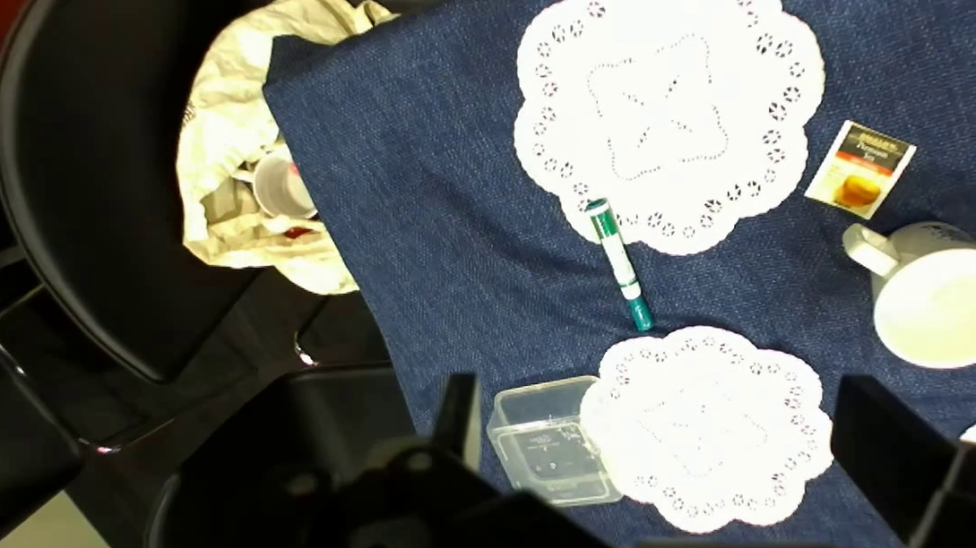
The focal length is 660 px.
Let's figure out how wide the tea packet at column 861, row 171 is. Reply in plain English.
5.8 centimeters or so.
